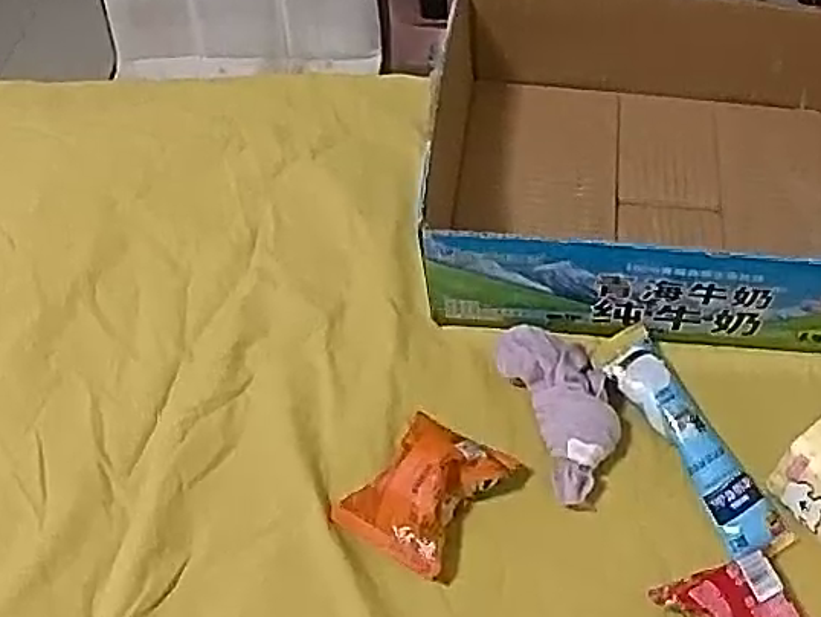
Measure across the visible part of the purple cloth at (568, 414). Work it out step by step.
True size ≈ 10.7 cm
Endpoints: (527, 325), (598, 477)
Size in pixels = √((598 − 527)² + (477 − 325)²) = 168 px
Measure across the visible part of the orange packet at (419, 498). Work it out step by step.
True size ≈ 8.3 cm
Endpoints: (381, 552), (464, 437)
Size in pixels = √((464 − 381)² + (552 − 437)²) = 142 px
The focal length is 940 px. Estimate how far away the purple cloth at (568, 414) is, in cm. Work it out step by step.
Depth = focal length × true size / size in pixels = 940 × 10.7 / 168 = 59.9 cm
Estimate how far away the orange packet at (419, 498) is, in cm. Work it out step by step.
Depth = focal length × true size / size in pixels = 940 × 8.3 / 142 = 54.9 cm
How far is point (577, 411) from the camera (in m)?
0.553
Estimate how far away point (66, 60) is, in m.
1.778
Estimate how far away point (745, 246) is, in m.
0.642
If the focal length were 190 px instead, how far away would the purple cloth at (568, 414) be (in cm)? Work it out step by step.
Depth = focal length × true size / size in pixels = 190 × 10.7 / 168 = 12.1 cm
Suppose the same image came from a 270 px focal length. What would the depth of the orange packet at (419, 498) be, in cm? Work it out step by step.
Depth = focal length × true size / size in pixels = 270 × 8.3 / 142 = 15.8 cm
